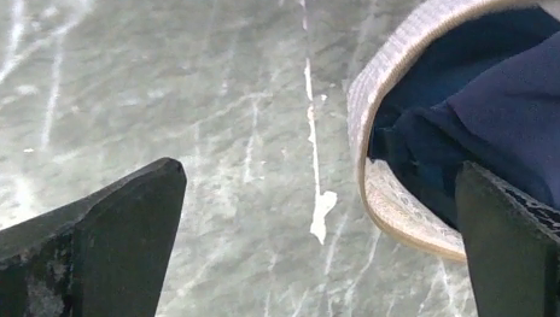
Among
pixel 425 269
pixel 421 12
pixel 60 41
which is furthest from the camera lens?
pixel 425 269

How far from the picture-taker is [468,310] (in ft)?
1.230

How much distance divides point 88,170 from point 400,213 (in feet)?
0.535

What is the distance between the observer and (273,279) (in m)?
0.327

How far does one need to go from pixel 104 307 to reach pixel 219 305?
8.66 inches

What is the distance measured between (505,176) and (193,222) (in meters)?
0.179

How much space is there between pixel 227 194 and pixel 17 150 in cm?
10.8

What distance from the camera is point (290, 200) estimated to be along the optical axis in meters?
0.317

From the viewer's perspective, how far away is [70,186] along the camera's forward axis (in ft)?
0.930

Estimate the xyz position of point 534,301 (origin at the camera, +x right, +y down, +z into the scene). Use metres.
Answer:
(0.045, 0.025, 0.089)

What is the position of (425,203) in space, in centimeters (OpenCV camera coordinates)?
(6.2, 1.9, 21.8)

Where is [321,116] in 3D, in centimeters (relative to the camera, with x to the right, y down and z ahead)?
(2.5, -2.5, 31.0)

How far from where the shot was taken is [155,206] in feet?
0.440

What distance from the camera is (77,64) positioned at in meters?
0.269

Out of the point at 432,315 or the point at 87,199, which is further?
the point at 432,315

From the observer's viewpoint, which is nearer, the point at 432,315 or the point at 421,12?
the point at 421,12

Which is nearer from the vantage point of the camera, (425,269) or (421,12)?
(421,12)

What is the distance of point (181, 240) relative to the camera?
30.6 cm

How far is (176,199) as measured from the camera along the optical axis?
0.498 ft

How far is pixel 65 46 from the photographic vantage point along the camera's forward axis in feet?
0.872

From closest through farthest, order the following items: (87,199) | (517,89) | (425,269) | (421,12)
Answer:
(87,199) < (517,89) < (421,12) < (425,269)

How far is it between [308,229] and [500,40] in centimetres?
16.4

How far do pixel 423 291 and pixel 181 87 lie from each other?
0.213 m
